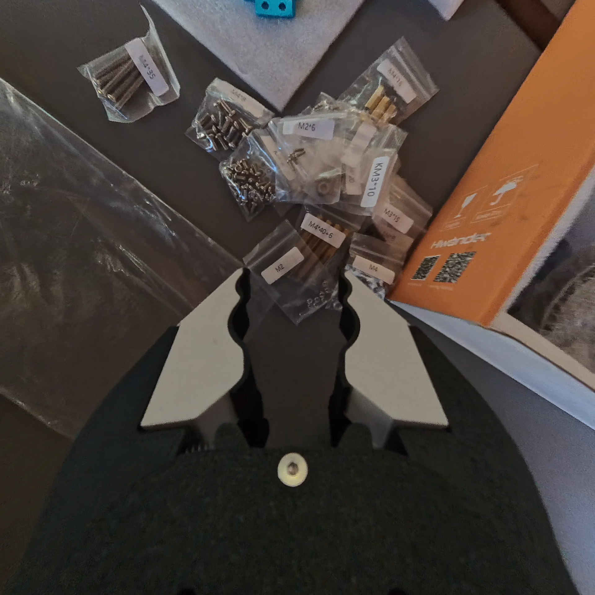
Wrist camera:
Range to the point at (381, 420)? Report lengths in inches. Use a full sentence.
The camera's distance to the point at (381, 420) comes out to 2.5 inches.

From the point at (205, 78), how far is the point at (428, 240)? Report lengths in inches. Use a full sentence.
The real-world distance between the point at (205, 78) and the point at (428, 240) is approximately 6.9 inches.

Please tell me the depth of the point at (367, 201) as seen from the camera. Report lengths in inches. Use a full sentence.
The camera is separated from the point at (367, 201) by 6.0 inches.

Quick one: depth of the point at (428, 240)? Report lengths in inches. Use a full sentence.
The camera's distance to the point at (428, 240) comes out to 6.4 inches.

